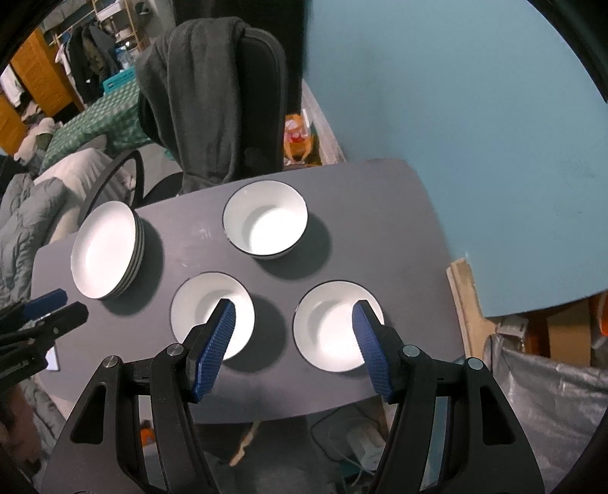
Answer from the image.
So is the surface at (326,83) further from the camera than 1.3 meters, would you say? no
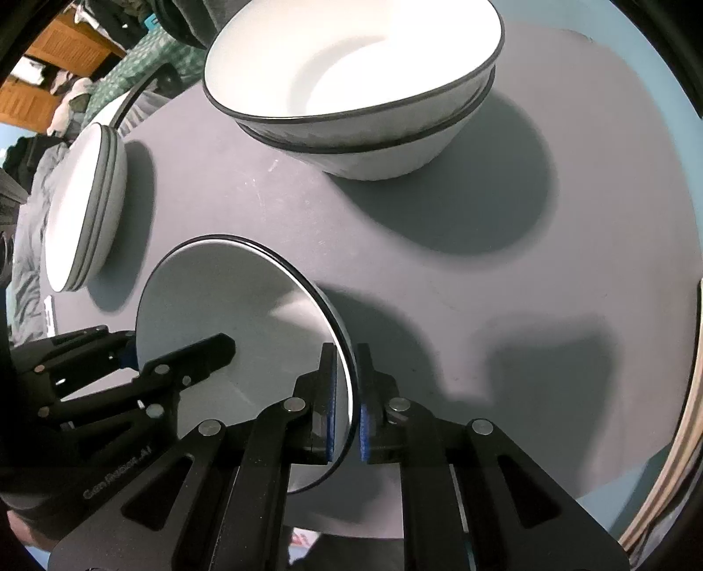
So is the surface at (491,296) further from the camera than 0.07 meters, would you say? yes
